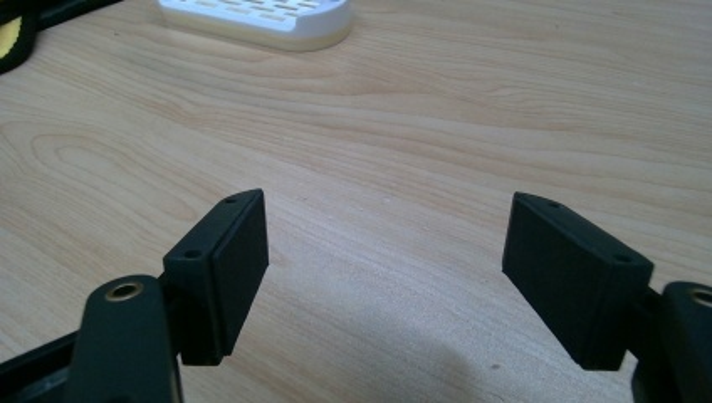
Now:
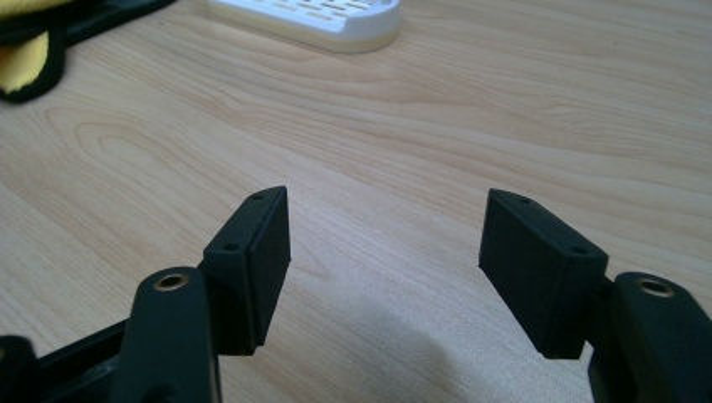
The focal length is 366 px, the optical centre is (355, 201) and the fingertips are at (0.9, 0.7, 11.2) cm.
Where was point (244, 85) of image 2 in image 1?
[200, 88]
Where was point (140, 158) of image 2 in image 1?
[97, 165]
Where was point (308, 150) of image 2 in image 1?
[263, 145]
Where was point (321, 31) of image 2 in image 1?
[274, 31]
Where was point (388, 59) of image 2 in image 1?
[341, 54]
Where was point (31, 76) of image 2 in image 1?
out of view
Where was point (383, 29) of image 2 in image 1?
[335, 26]
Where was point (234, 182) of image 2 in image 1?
[192, 181]
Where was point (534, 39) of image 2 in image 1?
[481, 27]
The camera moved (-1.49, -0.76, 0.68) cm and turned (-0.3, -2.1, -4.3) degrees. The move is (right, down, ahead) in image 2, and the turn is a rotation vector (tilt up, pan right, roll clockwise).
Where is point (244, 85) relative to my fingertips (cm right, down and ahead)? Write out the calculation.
In image 1: (200, 88)
Lens distortion: small
Without the rotation = (200, 88) rotated by (0.3, 2.1, 4.3) degrees = (224, 77)
Disparity in x = 224 − 244 = -20 px
Pixels from centre = 224 − 355 = -131 px
Depth = (focal length × move right − pixels from centre × move ahead) ÷ disparity = (366 × (-1.49) − (-131) × 0.68) ÷ (-20) = (-545.34 − (-89.08)) ÷ (-20) = -456.26 ÷ (-20) = 22.8 cm
Right of the camera = (x − centre x) × depth ÷ focal length = (244 − 355) × 22.8 ÷ 366 = -6.9 cm
Down from the camera = (y − centre y) × depth ÷ focal length = (85 − 201) × 22.8 ÷ 366 = -7.2 cm
Offset = (right, down, depth) − fingertips = (-6.9, -7.2, 22.8) − (0.9, 0.7, 11.2) = (-7.8, -7.9, 11.6) cm
Is that point where the fingertips would close? no
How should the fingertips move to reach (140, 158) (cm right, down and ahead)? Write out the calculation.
In image 1: (97, 165)
Lens distortion: small, but the shift is too small to rely on once the turn is undone
Depth ≈ 18.7 cm
Right of the camera = (x − centre x) × depth ÷ focal length = (140 − 355) × 18.7 ÷ 366 = -11.0 cm
Down from the camera = (y − centre y) × depth ÷ focal length = (158 − 201) × 18.7 ÷ 366 = -2.2 cm
Offset = (right, down, depth) − fingertips = (-11.0, -2.2, 18.7) − (0.9, 0.7, 11.2) = (-11.9, -2.9, 7.5) cm
Is that point where the fingertips would close? no
